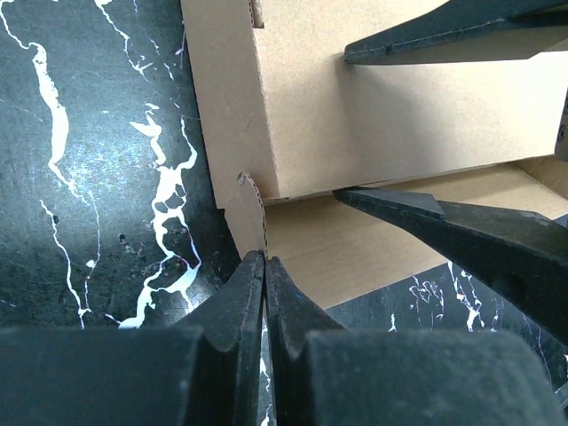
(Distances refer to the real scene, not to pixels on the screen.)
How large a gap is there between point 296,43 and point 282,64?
0.01 m

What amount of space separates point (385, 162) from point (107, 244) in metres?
0.12

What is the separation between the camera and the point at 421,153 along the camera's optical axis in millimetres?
172

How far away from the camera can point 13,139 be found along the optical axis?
0.14 metres

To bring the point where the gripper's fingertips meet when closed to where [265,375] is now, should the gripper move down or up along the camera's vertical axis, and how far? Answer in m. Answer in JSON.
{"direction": "down", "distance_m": 0.065}

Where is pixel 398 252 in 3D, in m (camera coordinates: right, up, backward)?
(0.060, -0.021, -0.205)

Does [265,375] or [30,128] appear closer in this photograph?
[30,128]

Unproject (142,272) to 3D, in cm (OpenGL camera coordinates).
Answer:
(-6.3, -2.6, -16.8)

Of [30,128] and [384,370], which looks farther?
[30,128]

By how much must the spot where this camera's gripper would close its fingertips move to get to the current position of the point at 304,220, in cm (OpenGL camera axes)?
(1.9, 1.5, -5.3)

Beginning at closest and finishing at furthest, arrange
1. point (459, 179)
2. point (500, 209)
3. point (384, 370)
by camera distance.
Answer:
point (384, 370), point (500, 209), point (459, 179)

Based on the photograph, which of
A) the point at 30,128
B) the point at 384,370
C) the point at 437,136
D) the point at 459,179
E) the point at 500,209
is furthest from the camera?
the point at 459,179

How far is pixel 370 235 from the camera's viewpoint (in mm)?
207

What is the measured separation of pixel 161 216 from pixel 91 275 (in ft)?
0.13

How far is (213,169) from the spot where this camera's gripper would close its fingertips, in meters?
0.06

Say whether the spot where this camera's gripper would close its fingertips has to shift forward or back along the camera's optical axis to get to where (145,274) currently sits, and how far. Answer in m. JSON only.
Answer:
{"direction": "forward", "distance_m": 0.020}

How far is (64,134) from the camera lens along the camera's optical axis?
0.15 m

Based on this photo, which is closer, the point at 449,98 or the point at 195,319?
the point at 195,319

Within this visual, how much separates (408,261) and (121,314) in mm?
143

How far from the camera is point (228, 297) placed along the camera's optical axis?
0.318 ft

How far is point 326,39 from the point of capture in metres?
0.15

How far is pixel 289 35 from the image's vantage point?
0.461ft

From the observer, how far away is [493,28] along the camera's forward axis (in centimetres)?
10.2

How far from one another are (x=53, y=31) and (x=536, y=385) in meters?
0.19

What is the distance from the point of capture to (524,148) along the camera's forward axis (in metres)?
0.21

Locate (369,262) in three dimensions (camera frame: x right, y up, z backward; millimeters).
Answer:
(43, -25, -196)
